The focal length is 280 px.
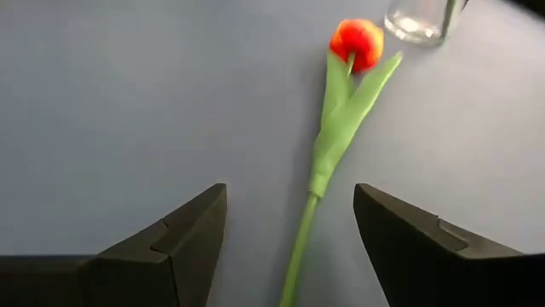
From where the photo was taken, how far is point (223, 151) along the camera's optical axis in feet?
0.470

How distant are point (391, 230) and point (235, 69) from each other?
150mm

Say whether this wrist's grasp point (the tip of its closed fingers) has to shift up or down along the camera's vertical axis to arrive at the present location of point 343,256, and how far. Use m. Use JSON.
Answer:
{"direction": "down", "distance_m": 0.025}

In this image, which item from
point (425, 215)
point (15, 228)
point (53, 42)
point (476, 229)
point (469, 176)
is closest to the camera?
point (425, 215)

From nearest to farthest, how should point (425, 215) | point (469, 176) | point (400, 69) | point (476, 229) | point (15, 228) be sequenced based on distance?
point (425, 215) → point (15, 228) → point (476, 229) → point (469, 176) → point (400, 69)

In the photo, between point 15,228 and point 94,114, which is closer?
point 15,228

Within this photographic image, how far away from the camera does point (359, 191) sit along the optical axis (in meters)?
0.102

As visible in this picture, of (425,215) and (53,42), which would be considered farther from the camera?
(53,42)

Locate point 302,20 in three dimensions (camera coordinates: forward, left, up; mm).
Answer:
(261, -30, 123)

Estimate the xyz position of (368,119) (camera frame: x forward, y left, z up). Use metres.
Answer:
(0.175, -0.062, 0.019)

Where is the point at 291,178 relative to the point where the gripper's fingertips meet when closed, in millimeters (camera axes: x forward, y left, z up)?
(28, 0, 5)

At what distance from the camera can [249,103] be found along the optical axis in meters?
0.171

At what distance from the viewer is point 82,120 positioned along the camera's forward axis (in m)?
0.145

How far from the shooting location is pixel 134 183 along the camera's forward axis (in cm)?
12.4

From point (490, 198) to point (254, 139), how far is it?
0.423ft

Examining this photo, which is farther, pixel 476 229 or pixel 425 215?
pixel 476 229

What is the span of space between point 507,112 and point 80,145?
0.907 ft

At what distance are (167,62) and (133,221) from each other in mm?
118

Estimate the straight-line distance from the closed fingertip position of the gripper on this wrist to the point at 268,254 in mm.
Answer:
26

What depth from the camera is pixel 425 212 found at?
80 mm

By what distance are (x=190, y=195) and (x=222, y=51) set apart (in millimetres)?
125

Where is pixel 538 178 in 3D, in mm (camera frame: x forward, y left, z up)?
(159, -155, -16)

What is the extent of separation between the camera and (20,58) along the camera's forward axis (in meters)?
0.173

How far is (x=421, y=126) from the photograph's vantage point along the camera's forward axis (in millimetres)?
177

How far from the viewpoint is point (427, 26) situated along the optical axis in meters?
0.242

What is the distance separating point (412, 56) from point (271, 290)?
0.227m

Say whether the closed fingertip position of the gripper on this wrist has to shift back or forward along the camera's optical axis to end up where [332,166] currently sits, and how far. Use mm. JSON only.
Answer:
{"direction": "forward", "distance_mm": 31}
